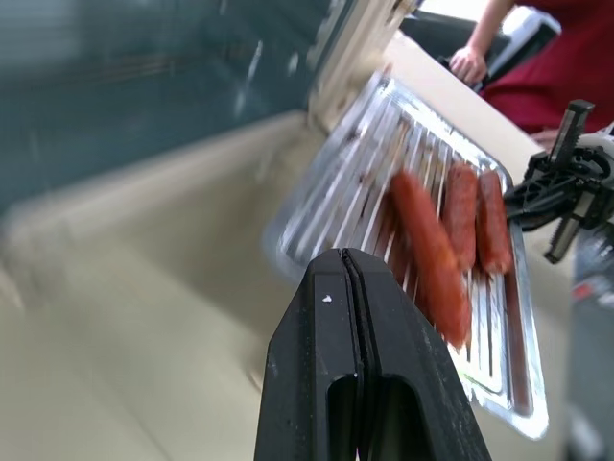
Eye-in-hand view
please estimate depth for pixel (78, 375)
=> 17 centimetres
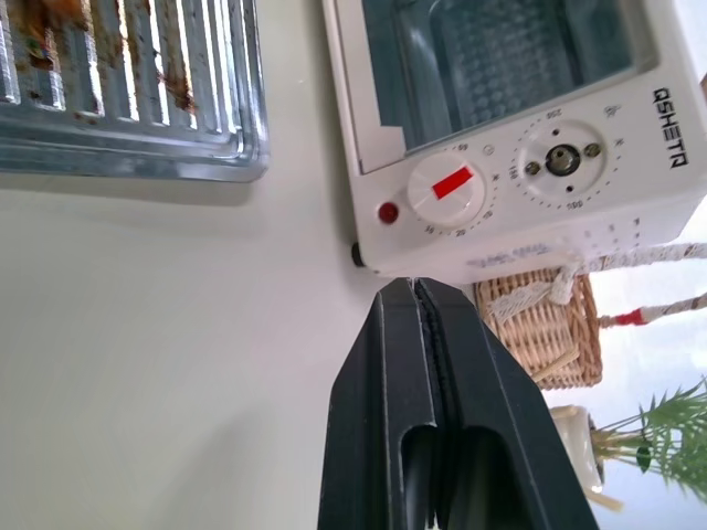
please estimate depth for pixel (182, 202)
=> 20 centimetres
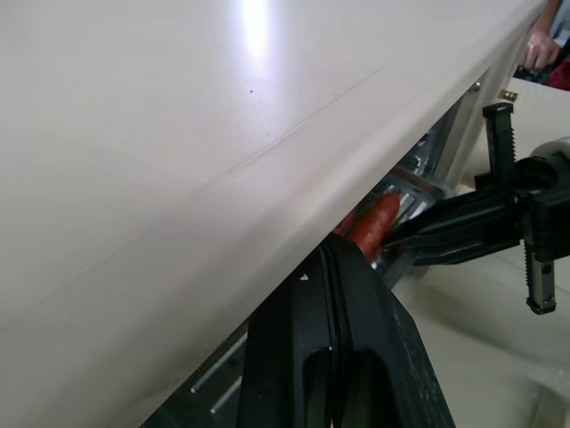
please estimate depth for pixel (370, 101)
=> 10 centimetres
